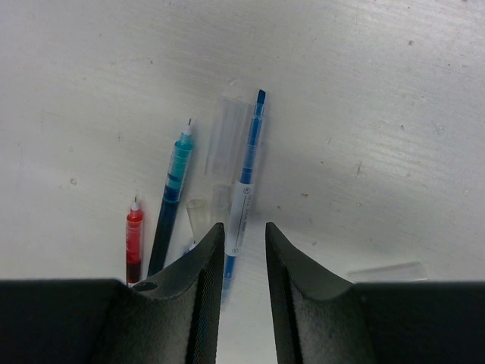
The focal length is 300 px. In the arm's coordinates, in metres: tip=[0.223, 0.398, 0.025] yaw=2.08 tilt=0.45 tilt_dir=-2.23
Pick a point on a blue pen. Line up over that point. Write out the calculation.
Blue pen: at (245, 186)
Spot straight below the gripper: (250, 209)
Offset right in the image ≈ -0.002 m
Offset up in the image ≈ 0.014 m
Image right, in the arm's axes = (cos(yaw), sin(yaw)) = (cos(2.08), sin(2.08)) = (-0.487, 0.873)
Image up, in the arm's axes = (-sin(yaw), cos(yaw)) = (-0.873, -0.487)
Move = offset right × image right + offset up × image up = -0.002 × (-0.487, 0.873) + 0.014 × (-0.873, -0.487) = (-0.011, -0.009) m
New position = tip + move = (0.223, 0.398) + (-0.011, -0.009) = (0.212, 0.389) m
Distance to move = √((-0.011)² + (-0.009)²) = 0.014 m
Lined up before the move (within 0.02 m)? 0.014 < 0.02, so yes
